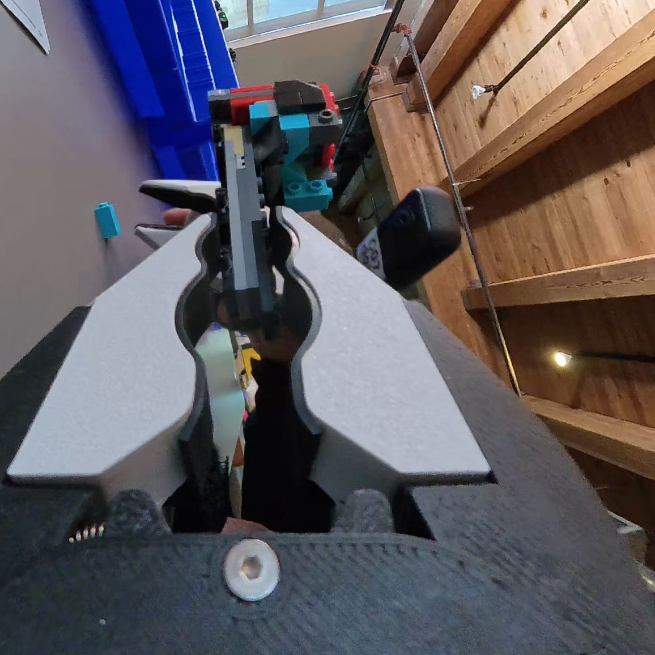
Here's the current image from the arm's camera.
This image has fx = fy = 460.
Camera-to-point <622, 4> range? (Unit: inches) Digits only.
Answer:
110.4
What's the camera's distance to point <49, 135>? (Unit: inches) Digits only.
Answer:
6.7
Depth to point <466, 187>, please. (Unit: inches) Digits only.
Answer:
185.4
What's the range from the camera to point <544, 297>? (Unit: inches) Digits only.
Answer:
156.5
